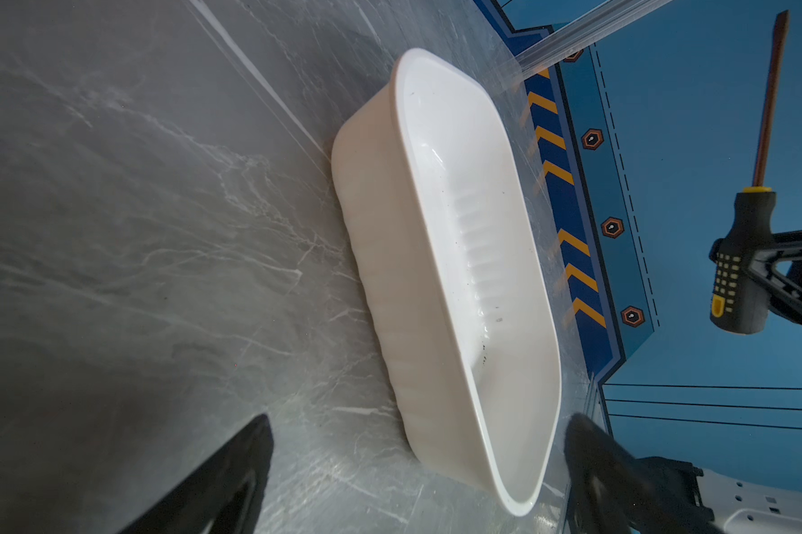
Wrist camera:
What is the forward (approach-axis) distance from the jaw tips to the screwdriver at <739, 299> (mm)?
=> 110 mm.
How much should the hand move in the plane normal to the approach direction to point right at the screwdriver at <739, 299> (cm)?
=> Right by 22.0 cm, down by 2.8 cm.
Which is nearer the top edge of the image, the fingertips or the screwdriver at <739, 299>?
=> The screwdriver at <739, 299>.
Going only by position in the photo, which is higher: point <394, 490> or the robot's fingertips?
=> The robot's fingertips.
